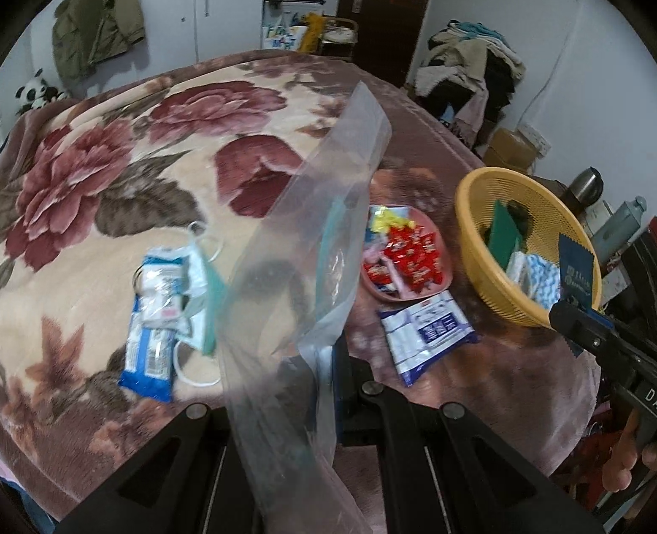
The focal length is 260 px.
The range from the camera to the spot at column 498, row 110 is 111.4 centimetres.
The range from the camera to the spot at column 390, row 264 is 30.9 centimetres.
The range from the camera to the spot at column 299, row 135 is 49.1 centimetres.
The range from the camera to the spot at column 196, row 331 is 26.5 centimetres.
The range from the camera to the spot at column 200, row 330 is 26.6 centimetres.
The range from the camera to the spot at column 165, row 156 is 41.7 centimetres.
